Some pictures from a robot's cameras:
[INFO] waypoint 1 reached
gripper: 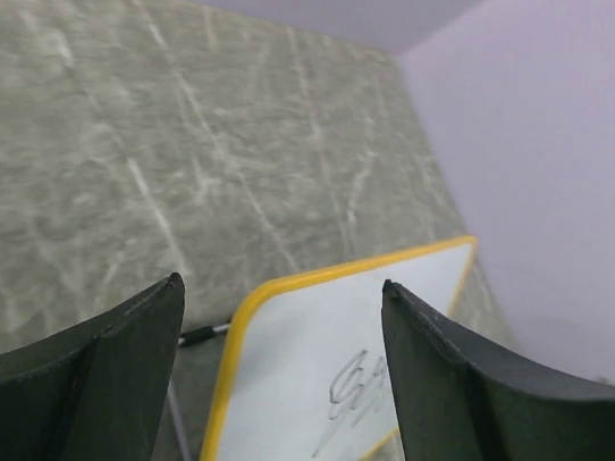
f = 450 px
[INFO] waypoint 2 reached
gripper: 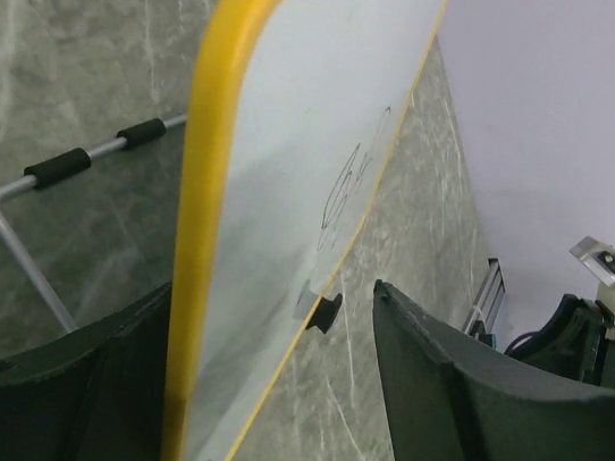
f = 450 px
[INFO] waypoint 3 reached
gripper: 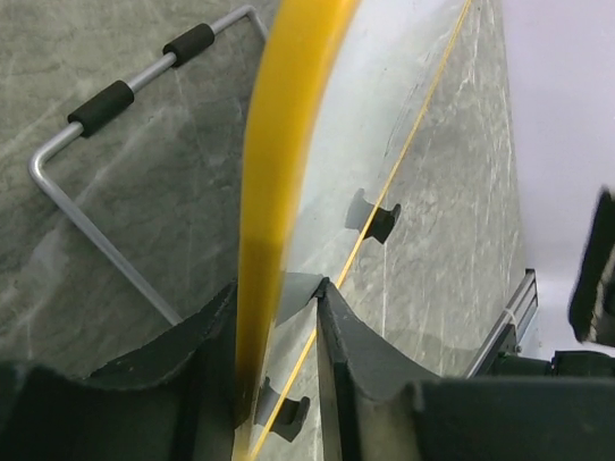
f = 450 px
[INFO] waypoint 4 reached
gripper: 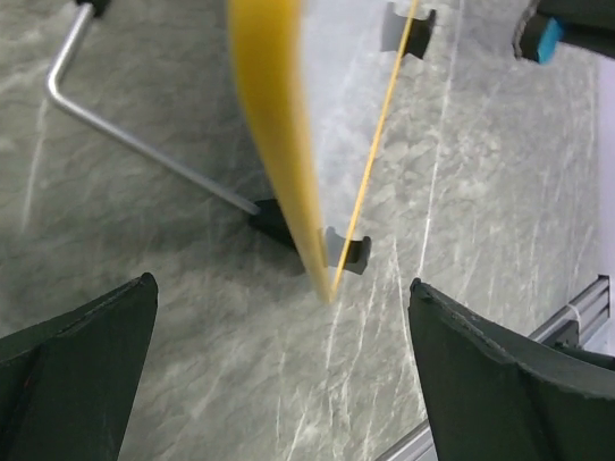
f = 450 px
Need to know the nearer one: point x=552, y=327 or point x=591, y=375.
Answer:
point x=591, y=375
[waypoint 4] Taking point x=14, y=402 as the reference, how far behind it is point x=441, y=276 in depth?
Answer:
27.8 centimetres
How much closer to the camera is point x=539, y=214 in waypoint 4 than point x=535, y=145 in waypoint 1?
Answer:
30.2 centimetres
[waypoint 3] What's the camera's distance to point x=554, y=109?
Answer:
70.6 centimetres
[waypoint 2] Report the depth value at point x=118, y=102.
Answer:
23.0 centimetres
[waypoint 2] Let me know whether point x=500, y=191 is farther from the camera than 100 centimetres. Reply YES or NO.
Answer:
NO
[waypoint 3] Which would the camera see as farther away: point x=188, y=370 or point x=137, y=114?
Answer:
point x=137, y=114
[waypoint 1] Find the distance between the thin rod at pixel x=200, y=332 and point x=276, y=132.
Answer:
25.3 centimetres
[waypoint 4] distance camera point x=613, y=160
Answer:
67.6 centimetres
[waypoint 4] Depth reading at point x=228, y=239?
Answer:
21.2 centimetres
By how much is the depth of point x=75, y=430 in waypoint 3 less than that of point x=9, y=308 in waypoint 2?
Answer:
13.5 centimetres
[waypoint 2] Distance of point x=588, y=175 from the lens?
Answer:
70.5 centimetres
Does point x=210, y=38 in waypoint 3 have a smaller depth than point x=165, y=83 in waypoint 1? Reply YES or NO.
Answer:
YES
